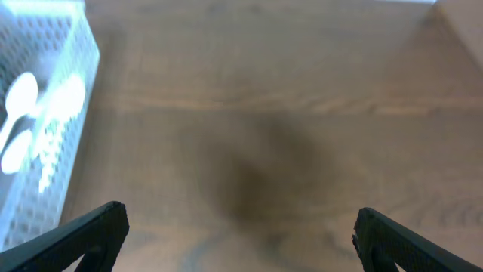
Input: How much farther forward along the tool axis is the white spoon at column 20, row 99 than the fingertips? Answer in mm. Format: JSON
Output: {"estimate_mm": 256}
Input: What lateral offset do the fingertips have to make up to be aligned with the white spoon at column 20, row 99? Answer in mm. Format: JSON Count right as positive.
Output: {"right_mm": -308}
